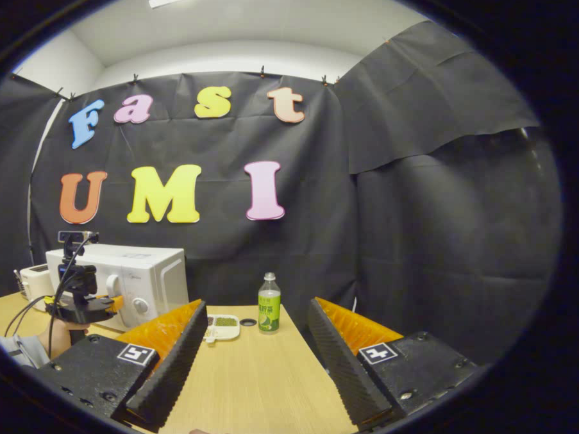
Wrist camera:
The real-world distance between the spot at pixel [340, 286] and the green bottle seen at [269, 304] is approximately 504mm.
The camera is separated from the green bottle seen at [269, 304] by 502mm.
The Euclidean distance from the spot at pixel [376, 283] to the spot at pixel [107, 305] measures 881mm.
